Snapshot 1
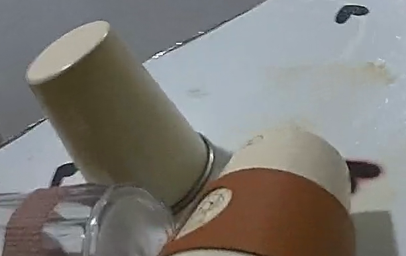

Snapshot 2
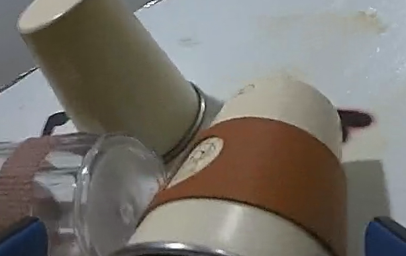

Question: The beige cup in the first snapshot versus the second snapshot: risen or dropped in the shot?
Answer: dropped

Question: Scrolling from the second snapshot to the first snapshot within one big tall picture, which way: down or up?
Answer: up

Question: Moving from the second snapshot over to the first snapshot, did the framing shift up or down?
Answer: up

